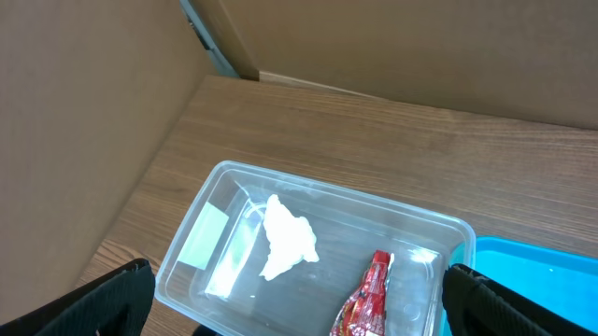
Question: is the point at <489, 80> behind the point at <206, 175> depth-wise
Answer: No.

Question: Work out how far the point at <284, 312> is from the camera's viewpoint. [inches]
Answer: About 15.6 inches.

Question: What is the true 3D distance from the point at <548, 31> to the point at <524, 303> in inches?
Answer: About 15.3 inches.

